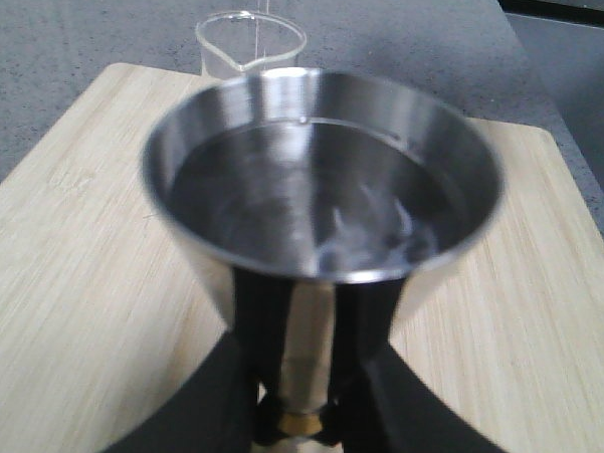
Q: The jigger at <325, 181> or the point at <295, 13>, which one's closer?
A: The jigger at <325, 181> is in front.
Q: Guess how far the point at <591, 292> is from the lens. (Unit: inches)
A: The camera is 8.9 in from the point at <591, 292>.
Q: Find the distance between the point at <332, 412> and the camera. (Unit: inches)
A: I'd say 3.9 in.
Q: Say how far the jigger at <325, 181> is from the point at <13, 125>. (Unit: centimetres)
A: About 24.2 cm.
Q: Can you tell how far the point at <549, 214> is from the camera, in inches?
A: 10.3 in from the camera.
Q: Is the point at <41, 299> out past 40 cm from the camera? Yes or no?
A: No.
